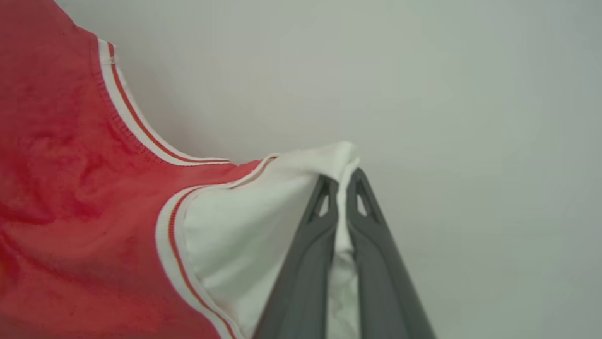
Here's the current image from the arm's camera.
I need to know which of the surface at (98, 0) and the surface at (459, 112) is farther from the camera.
1: the surface at (98, 0)
2: the surface at (459, 112)
Answer: 1
Does the surface at (302, 62) lie farther from the camera than the surface at (434, 17)?
1: No
2: Yes
Answer: 2
From this vantage point, how far off is the surface at (575, 37)?
1: 0.109m
2: 0.189m
3: 0.326m
4: 0.063m
Answer: 2
please estimate depth for the surface at (355, 77)
1: 0.758m
2: 0.368m
3: 0.256m
4: 0.528m
Answer: 3
What's the distance from my viewpoint to the surface at (198, 52)?
1: 0.897m
2: 0.514m
3: 1.566m
4: 0.294m
Answer: 4
How distant is the surface at (302, 62) from the surface at (575, 37)?
1: 0.049m
2: 0.209m
3: 0.023m
4: 0.101m
Answer: 2
Checking: how far is the surface at (98, 0) from the surface at (434, 17)?
1: 1.310m
2: 0.311m
3: 0.151m
4: 0.638m
Answer: 2
